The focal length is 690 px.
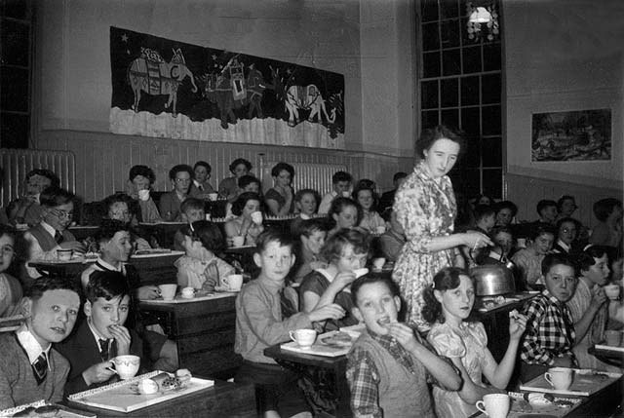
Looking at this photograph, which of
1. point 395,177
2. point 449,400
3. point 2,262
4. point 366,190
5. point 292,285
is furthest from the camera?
point 395,177

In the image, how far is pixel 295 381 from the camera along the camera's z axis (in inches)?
130

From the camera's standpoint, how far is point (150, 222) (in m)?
7.36

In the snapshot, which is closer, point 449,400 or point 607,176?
point 449,400

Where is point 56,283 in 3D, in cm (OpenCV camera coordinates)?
(-99, 29, 264)

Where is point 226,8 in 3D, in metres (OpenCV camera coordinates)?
(-1.27, -2.99, 10.19)

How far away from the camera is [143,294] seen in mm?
4391

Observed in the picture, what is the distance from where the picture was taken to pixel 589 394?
8.45ft

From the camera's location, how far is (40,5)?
8141 mm

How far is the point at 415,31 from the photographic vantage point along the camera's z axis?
12.6 m

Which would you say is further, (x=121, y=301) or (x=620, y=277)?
(x=620, y=277)

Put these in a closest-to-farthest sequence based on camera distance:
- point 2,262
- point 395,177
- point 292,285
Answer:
point 2,262, point 292,285, point 395,177

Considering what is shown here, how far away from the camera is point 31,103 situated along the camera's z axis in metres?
8.20

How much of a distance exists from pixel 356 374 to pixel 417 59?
10.8 meters

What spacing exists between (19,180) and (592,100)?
8386 millimetres

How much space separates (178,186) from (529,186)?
6.11 metres

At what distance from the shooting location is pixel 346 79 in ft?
40.9

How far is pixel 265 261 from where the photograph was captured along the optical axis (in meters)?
3.52

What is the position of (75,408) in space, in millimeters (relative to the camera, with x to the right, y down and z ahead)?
(-759, 641, 2199)

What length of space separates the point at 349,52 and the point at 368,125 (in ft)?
4.55

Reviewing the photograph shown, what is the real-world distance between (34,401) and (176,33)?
295 inches

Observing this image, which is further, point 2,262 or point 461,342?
point 2,262

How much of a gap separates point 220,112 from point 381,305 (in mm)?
7702
